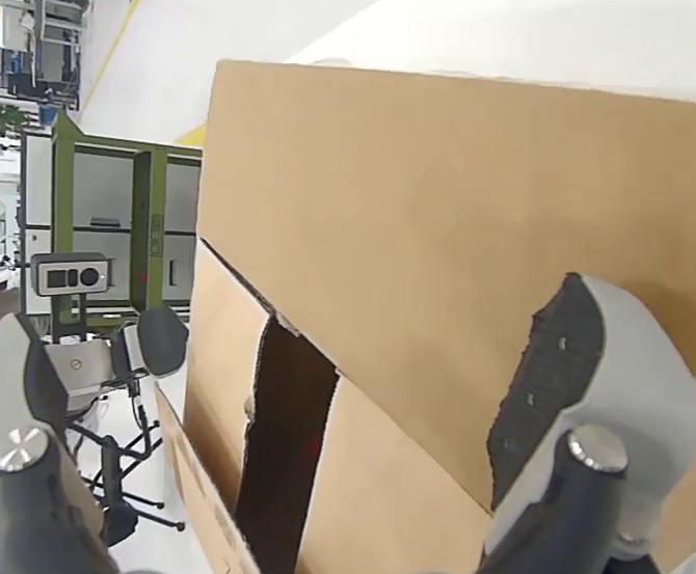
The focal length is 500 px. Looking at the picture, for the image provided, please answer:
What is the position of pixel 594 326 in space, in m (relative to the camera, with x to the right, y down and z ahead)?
(0.042, 0.007, 0.087)

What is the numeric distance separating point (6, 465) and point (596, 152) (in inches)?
5.05

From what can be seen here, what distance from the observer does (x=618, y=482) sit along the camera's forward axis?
0.07 metres

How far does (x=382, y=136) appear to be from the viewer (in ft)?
0.55

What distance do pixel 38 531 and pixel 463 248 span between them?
115mm

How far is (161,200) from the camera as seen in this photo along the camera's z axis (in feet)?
5.25

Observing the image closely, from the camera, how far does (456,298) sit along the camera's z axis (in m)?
0.14

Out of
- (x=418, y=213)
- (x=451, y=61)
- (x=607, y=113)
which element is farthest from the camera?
(x=451, y=61)

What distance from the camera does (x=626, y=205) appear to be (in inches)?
4.17

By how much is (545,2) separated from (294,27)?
1.69 metres

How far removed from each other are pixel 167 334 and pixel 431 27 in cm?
31.6

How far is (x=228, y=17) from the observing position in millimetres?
2215

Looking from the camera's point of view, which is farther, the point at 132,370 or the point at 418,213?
the point at 132,370

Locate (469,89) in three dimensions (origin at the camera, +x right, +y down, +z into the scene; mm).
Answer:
(33, -55, 139)

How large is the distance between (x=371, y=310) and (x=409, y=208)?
0.04 metres

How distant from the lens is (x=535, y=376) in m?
0.09

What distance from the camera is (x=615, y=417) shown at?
0.08m

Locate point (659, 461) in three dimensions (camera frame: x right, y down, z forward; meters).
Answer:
(0.048, 0.027, 0.078)

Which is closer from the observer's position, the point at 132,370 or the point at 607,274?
the point at 607,274

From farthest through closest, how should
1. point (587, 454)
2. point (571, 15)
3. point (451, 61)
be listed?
point (451, 61) > point (571, 15) > point (587, 454)

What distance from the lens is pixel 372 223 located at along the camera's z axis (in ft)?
0.57

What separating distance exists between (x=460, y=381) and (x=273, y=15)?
2.07 m
